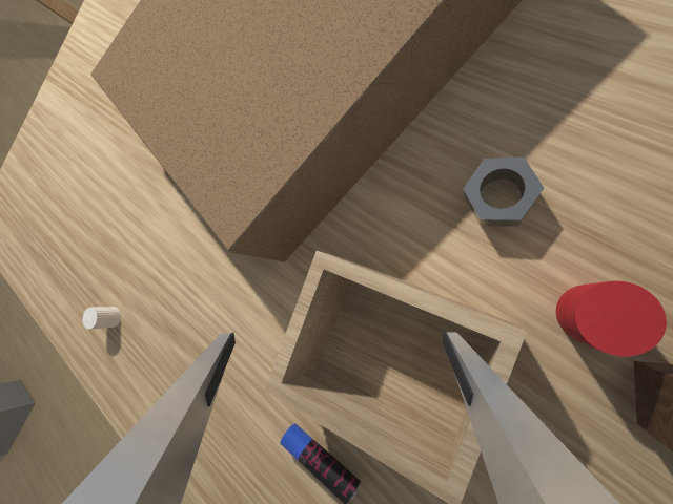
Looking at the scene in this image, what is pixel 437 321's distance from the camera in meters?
0.194

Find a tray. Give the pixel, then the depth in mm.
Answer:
(388, 370), 201 mm

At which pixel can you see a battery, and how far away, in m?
[321,463], 0.199 m

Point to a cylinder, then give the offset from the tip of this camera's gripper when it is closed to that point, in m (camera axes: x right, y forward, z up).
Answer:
[612, 317], offset (0.106, 0.005, 0.006)

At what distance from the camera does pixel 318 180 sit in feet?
0.632

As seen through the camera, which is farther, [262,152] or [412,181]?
[412,181]

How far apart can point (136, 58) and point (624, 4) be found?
0.284 metres

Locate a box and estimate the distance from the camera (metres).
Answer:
(282, 99), 0.183 metres

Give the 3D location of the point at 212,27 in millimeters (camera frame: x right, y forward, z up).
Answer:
(-73, 208, 133)

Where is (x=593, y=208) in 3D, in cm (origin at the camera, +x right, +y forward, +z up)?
(12.9, 17.6, 2.2)

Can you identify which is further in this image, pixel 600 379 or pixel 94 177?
pixel 94 177

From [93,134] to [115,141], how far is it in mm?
34

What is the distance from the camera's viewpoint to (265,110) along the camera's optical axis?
0.611ft

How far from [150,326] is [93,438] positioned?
144.3 cm

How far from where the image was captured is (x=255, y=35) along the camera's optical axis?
0.640 ft

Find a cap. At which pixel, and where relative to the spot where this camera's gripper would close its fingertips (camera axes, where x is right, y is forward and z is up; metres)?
(101, 317), offset (-0.185, 0.144, -0.019)

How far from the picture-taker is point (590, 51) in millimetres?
185

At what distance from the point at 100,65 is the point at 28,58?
7.490 feet

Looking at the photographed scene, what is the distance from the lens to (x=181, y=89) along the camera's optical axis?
0.212 meters

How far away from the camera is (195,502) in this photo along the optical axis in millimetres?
243

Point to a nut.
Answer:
(511, 173)

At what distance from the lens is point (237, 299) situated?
0.250 m

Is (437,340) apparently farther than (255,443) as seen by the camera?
No
